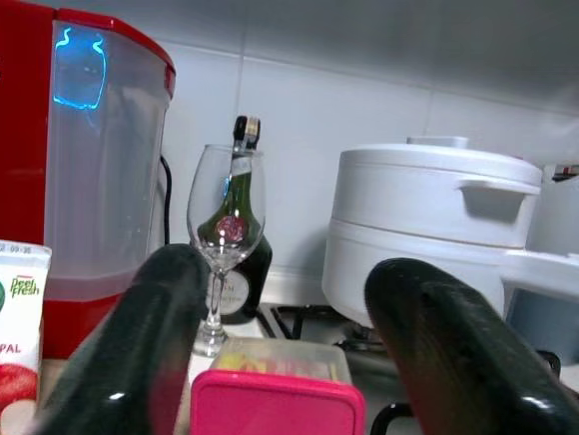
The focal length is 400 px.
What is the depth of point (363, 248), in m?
0.378
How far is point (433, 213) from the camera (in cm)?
34.4
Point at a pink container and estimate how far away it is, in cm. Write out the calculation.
Position in the image: (276, 420)
Opposite edges: (190, 408), (365, 408)
Apparent size = 365 - 190 = 175 px
True size: about 9.1 cm
Depth = focal length * true size / apparent size = 400 * 9.1 / 175 = 20.8 cm
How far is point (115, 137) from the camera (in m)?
0.327
